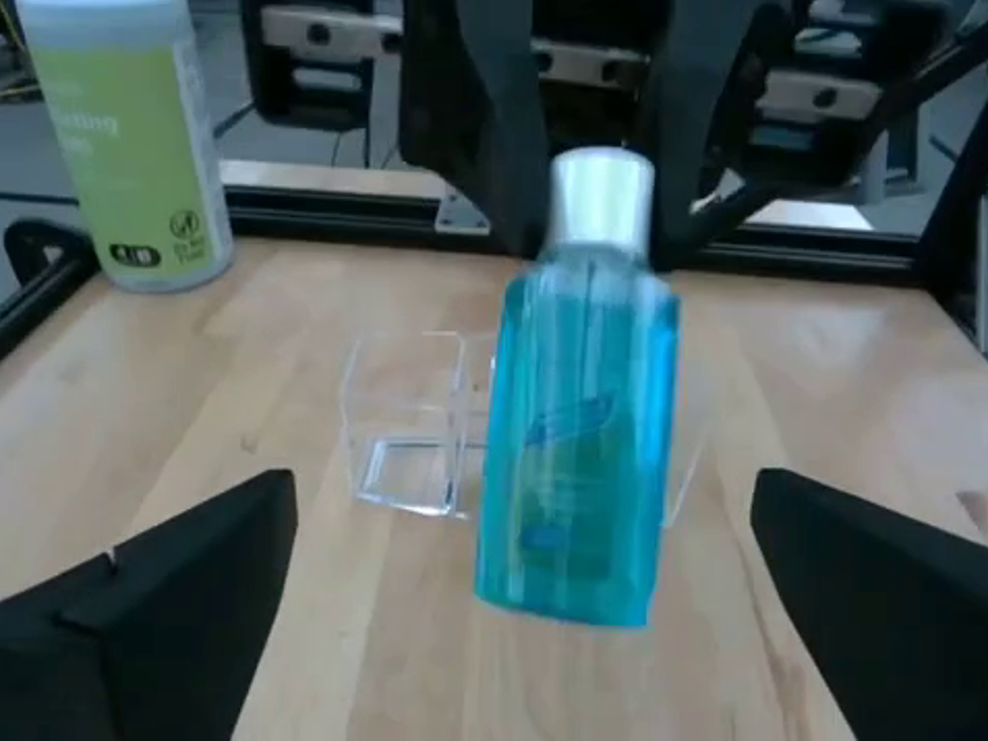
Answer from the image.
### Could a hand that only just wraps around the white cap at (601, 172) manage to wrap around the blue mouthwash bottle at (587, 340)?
no

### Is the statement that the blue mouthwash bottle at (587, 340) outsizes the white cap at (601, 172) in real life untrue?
no

